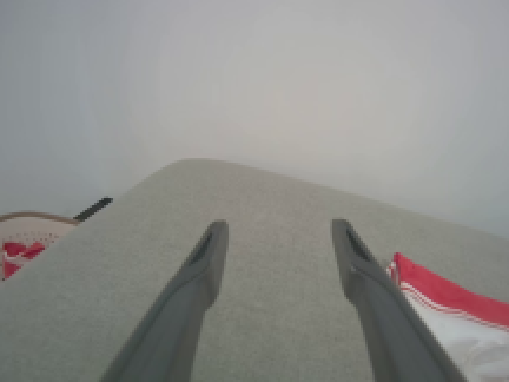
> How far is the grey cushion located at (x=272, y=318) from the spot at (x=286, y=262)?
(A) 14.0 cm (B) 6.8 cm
(B)
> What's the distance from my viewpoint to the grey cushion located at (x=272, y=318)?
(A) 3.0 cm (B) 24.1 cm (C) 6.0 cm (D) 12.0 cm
(B)
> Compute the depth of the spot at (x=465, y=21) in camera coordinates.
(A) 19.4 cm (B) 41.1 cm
(B)
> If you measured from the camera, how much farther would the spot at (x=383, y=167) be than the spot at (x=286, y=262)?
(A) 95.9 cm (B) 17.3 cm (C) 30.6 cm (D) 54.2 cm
(C)
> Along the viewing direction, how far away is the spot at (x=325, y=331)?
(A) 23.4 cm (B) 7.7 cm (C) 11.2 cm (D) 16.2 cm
(A)
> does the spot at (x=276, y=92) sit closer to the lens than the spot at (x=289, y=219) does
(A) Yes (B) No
(B)
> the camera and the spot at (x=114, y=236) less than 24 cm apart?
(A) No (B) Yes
(A)
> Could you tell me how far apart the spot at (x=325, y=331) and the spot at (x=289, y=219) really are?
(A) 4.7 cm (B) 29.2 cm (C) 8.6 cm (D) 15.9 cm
(D)
